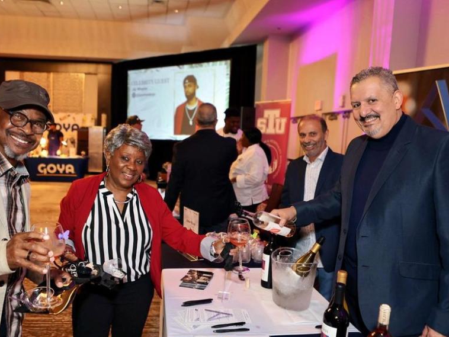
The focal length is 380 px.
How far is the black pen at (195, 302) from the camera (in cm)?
161.1
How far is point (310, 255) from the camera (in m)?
1.50
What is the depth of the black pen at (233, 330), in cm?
138.3
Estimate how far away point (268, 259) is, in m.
1.84
